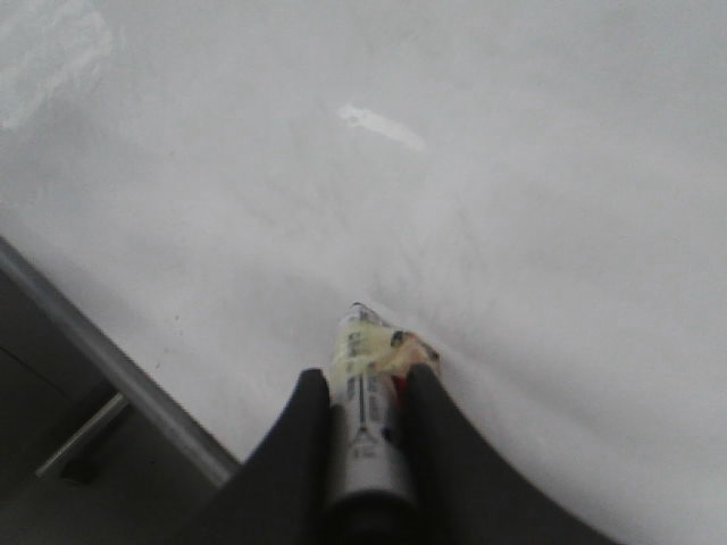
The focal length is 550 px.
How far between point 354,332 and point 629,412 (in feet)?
0.30

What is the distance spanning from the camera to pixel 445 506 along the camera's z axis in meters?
0.07

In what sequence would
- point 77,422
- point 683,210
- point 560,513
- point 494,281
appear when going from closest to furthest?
point 560,513
point 683,210
point 494,281
point 77,422

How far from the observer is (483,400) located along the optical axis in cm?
19.4

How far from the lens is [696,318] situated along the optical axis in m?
0.16

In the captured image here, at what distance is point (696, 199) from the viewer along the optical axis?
153 mm

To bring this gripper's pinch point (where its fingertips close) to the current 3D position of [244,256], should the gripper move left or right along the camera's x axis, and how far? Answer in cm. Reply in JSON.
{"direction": "left", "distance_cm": 5.6}

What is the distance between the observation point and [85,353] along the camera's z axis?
32.5 centimetres

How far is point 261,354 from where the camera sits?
0.25 metres

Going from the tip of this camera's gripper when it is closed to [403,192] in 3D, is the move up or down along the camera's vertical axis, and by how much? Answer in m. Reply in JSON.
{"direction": "up", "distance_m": 0.057}

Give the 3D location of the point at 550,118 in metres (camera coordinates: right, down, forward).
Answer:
(0.056, -0.044, 0.172)

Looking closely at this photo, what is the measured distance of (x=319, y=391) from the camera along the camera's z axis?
0.10 metres

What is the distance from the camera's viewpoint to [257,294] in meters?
0.25

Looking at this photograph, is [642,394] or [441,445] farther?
[642,394]

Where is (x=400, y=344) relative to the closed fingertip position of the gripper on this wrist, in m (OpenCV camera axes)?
(0.007, -0.012, 0.015)

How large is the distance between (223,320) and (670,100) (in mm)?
201

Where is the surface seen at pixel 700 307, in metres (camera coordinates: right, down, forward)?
(0.092, 0.013, 0.156)

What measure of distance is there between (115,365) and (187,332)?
0.215 feet

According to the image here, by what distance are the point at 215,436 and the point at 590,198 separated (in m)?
0.21

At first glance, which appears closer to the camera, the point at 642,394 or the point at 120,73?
the point at 642,394

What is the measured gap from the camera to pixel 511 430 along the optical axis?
0.19m

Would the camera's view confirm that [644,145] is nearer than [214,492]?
Yes

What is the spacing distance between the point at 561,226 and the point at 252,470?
0.13 meters

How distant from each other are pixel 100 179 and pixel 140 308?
74 millimetres

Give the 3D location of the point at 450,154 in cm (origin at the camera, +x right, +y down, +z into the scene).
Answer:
(2.8, -3.6, 19.2)

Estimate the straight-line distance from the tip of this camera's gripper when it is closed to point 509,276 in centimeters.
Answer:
8.6

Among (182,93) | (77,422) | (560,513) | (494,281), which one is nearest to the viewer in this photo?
(560,513)
